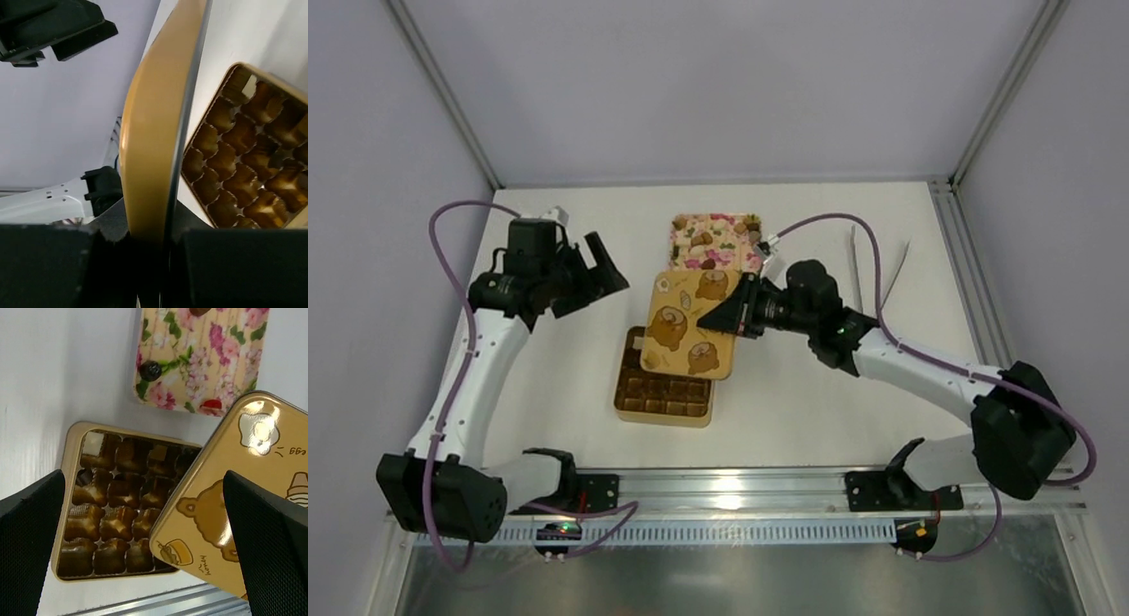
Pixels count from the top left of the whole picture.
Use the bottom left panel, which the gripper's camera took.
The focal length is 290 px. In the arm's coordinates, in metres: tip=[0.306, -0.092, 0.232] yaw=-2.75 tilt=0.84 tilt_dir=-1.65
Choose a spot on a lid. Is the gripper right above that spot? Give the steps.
Lid: at (280, 479)
Where the gripper would land: (62, 434)
Gap right in the picture ≈ 0.110 m
Gap up in the picture ≈ -0.015 m
Picture right, in the arm's axes = (cos(yaw), sin(yaw)) = (cos(-2.75), sin(-2.75)) = (-0.924, -0.382)
Picture up, in the arm's axes = (-sin(yaw), cos(yaw)) = (0.382, -0.924)
Move = gap right × picture right + gap up × picture up = 0.110 × (-0.924, -0.382) + (-0.015) × (0.382, -0.924) = (-0.107, -0.028) m
Goal = tip + move = (0.306, -0.092) + (-0.107, -0.028) = (0.199, -0.120) m
Length of the move = √((-0.107)² + (-0.028)²) = 0.111 m
Lined up (within 0.02 m)? 0.111 ≥ 0.02, so no
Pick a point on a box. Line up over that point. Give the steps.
Box: at (86, 518)
Where the gripper would land: (62, 434)
Gap right in the picture ≈ 0.020 m
Gap up in the picture ≈ -0.101 m
Picture right, in the arm's axes = (cos(yaw), sin(yaw)) = (cos(-2.75), sin(-2.75)) = (-0.924, -0.382)
Picture up, in the arm's axes = (-sin(yaw), cos(yaw)) = (0.382, -0.924)
Move = gap right × picture right + gap up × picture up = 0.020 × (-0.924, -0.382) + (-0.101) × (0.382, -0.924) = (-0.057, 0.086) m
Goal = tip + move = (0.306, -0.092) + (-0.057, 0.086) = (0.249, -0.006) m
Length of the move = √((-0.057)² + 0.086²) = 0.103 m
Lined up before moving (within 0.02 m)? 0.103 ≥ 0.02, so no
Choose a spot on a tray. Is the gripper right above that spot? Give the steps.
Tray: at (233, 355)
Where the gripper would land: (62, 434)
Gap right in the picture ≈ 0.257 m
Gap up in the picture ≈ 0.109 m
Picture right, in the arm's axes = (cos(yaw), sin(yaw)) = (cos(-2.75), sin(-2.75)) = (-0.924, -0.382)
Picture up, in the arm's axes = (-sin(yaw), cos(yaw)) = (0.382, -0.924)
Move = gap right × picture right + gap up × picture up = 0.257 × (-0.924, -0.382) + 0.109 × (0.382, -0.924) = (-0.196, -0.199) m
Goal = tip + move = (0.306, -0.092) + (-0.196, -0.199) = (0.110, -0.291) m
Length of the move = √((-0.196)² + (-0.199)²) = 0.279 m
Lined up (within 0.02 m)? 0.279 ≥ 0.02, so no
